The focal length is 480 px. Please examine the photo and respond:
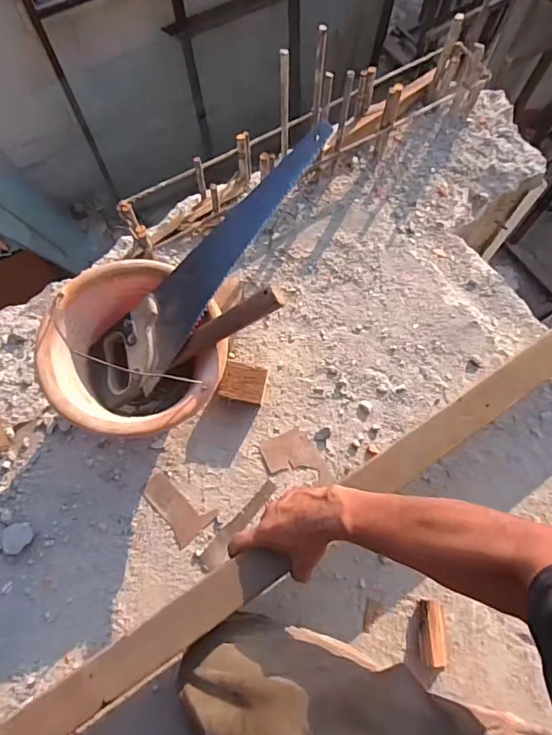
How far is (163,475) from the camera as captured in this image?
0.768 m

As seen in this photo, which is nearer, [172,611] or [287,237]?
[172,611]

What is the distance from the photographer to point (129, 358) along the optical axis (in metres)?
0.708

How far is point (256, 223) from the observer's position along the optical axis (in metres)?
0.627

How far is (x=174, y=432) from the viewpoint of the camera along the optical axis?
0.790m

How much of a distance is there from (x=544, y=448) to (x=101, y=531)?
2.300 ft

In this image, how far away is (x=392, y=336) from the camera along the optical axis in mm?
839

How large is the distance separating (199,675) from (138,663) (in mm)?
73

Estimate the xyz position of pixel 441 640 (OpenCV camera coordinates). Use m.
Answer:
(0.224, 0.368, 0.697)

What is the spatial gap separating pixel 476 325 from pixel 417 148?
418 millimetres

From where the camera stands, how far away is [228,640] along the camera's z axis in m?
0.603

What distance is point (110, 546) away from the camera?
73.6 centimetres

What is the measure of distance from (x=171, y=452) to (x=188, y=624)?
260mm

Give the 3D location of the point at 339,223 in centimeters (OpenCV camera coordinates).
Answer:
(12.3, -28.0, 91.2)

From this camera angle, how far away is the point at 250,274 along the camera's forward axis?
0.878 m

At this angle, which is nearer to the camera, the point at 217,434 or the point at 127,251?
the point at 217,434

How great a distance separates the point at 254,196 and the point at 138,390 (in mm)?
326

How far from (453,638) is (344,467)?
0.873 feet

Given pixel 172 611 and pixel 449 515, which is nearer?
pixel 449 515

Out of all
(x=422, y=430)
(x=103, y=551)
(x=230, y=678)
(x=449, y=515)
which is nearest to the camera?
(x=449, y=515)

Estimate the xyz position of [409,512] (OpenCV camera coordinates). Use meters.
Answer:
(0.124, 0.133, 0.466)

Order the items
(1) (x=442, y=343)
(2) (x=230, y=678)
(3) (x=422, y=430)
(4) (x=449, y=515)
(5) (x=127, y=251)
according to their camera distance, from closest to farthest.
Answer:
(4) (x=449, y=515) < (2) (x=230, y=678) < (3) (x=422, y=430) < (1) (x=442, y=343) < (5) (x=127, y=251)

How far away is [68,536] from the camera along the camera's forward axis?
2.425 feet
